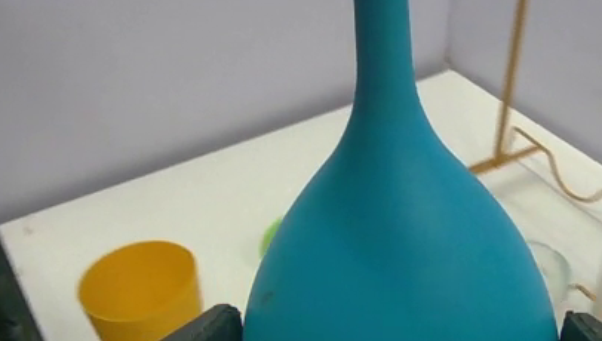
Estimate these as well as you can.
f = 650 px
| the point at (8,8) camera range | 0.736 meters. |
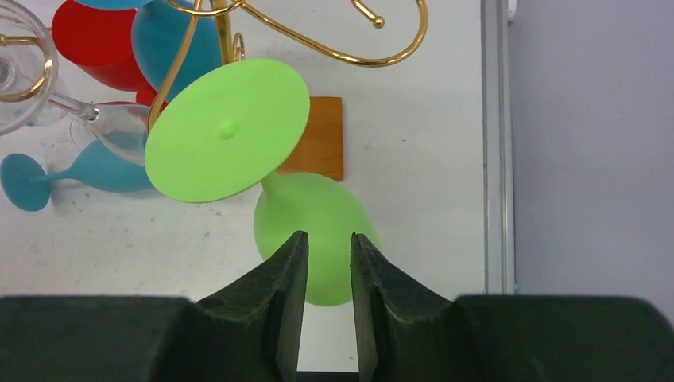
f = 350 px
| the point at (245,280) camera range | 0.087 meters. |
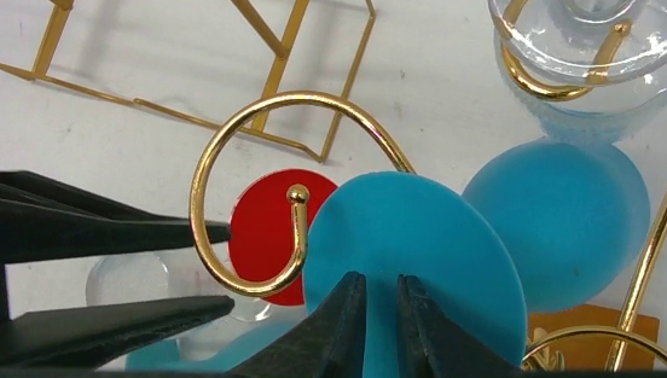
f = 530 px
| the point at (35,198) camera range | 0.185 meters. |
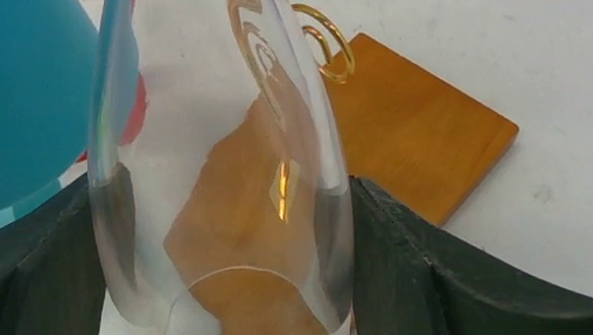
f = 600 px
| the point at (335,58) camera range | 0.392 meters. |
